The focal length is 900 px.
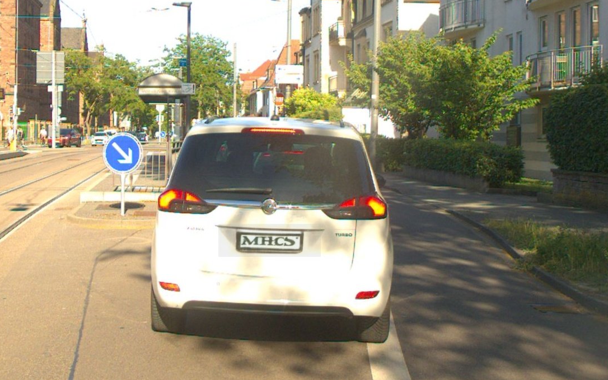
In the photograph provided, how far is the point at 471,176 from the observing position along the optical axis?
2502cm

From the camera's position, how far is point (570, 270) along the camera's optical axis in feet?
34.2

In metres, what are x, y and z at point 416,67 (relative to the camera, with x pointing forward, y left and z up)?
(31.14, -3.83, 4.01)

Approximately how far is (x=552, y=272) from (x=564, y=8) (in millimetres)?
20165

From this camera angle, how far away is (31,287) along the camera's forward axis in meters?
8.85

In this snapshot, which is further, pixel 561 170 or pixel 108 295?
pixel 561 170

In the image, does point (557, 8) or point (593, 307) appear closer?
point (593, 307)

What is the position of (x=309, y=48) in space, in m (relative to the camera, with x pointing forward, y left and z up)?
(72.60, -0.42, 10.81)

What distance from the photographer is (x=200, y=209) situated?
6.34 meters

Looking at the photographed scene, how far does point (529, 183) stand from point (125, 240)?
1618cm

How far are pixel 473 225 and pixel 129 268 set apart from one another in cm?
791

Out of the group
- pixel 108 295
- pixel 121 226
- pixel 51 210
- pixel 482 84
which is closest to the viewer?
pixel 108 295

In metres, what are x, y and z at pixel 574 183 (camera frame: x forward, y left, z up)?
(18.95, -5.50, 0.15)

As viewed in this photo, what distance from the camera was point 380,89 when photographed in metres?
35.1

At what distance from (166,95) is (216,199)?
87.6ft

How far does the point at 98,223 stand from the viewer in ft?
47.1

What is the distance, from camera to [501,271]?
439 inches

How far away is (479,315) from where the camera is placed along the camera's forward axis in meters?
8.30

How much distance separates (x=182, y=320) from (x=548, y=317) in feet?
11.8

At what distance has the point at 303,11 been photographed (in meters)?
75.0

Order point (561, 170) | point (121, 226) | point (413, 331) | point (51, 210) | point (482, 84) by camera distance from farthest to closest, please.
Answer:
point (482, 84), point (561, 170), point (51, 210), point (121, 226), point (413, 331)

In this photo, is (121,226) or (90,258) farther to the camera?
(121,226)

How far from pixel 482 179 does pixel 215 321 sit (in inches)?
736
